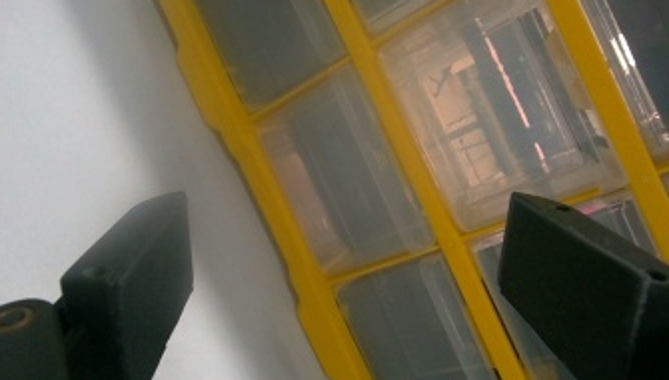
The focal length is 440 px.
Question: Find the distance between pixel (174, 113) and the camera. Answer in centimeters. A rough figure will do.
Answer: 27 centimeters.

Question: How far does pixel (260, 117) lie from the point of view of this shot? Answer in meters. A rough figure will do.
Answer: 0.28 meters.

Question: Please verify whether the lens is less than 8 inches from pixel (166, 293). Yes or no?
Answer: Yes.

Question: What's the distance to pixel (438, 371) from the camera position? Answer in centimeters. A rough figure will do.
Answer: 28 centimeters.

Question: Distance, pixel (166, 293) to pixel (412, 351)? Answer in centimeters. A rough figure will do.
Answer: 23 centimeters.

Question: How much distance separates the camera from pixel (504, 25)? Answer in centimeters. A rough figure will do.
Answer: 22 centimeters.

